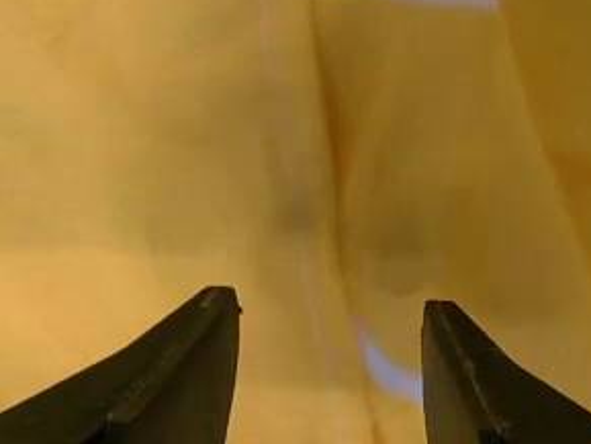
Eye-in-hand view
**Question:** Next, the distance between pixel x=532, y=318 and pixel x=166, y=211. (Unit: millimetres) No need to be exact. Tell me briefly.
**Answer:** I get 80 mm.

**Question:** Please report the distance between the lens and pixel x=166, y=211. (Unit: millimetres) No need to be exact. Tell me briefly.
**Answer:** That's 157 mm.

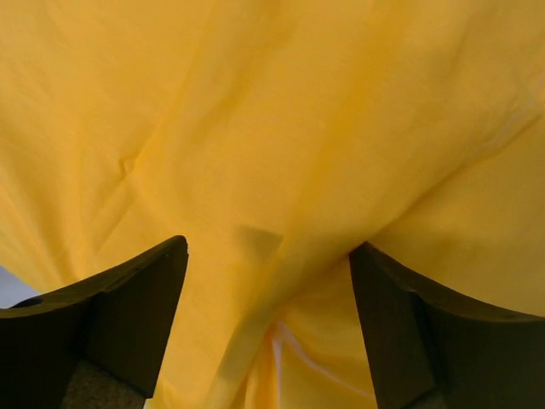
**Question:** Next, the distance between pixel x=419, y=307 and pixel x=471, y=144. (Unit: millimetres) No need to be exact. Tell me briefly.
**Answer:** I get 77 mm.

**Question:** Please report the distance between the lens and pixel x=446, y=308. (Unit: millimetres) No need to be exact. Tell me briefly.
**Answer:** That's 71 mm.

